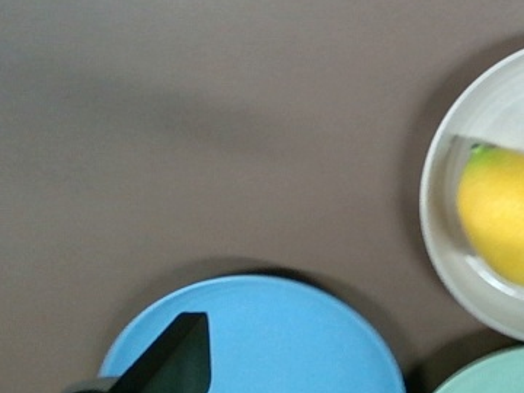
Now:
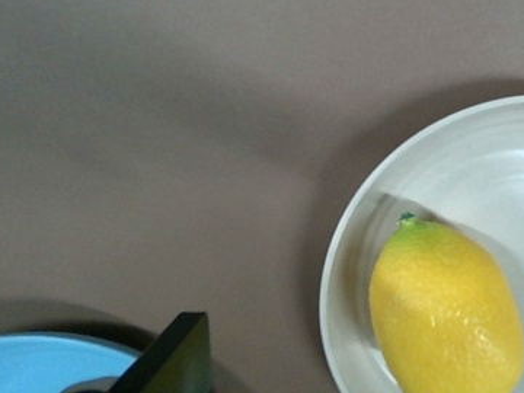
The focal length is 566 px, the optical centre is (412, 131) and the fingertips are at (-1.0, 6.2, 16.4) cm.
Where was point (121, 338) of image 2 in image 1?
[282, 274]
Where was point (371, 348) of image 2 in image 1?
[467, 255]
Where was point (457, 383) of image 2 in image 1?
out of view
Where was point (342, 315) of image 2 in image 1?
[440, 231]
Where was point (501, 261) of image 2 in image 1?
out of view
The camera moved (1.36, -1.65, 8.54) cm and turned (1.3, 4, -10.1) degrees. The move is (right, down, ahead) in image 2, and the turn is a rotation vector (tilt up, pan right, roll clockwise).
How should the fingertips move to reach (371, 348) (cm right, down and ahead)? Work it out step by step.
In image 1: (467, 255)
Lens distortion: small
With the camera's turn undone = (467, 255) rotated by (-1.3, -4, 10.1) degrees = (404, 272)
Disparity in y = 272 - 348 = -76 px
Pixels from centre = 272 - 131 = 141 px
Depth = (focal length * move down - pixels from centre * move ahead) / disparity = (566 * (-1.65) - 141 * 8.54) / (-76) = (-933.9 - 1204.14) / (-76) = -2138.04 / (-76) = 28.1 cm
Right of the camera = (x - centre x) * depth / focal length = (371 - 412) * 28.1 / 566 = -2.0 cm
Down from the camera = (y - centre y) * depth / focal length = (348 - 131) * 28.1 / 566 = 10.8 cm
Offset = (right, down, depth) - fingertips = (-2.0, 10.8, 28.1) - (-1.0, 6.2, 16.4) = (-1.0, 4.6, 11.7) cm
Would closing now pinch that exact spot? no
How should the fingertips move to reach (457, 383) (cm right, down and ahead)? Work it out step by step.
In image 1: out of view, so can't triangulate
Estimated depth: about 22.8 cm
Right of the camera = (x - centre x) * depth / focal length = (457 - 412) * 22.8 / 566 = 1.8 cm
Down from the camera = (y - centre y) * depth / focal length = (383 - 131) * 22.8 / 566 = 10.2 cm
Offset = (right, down, depth) - fingertips = (1.8, 10.2, 22.8) - (-1.0, 6.2, 16.4) = (2.8, 4.0, 6.4) cm
Would closing now pinch that exact spot? no
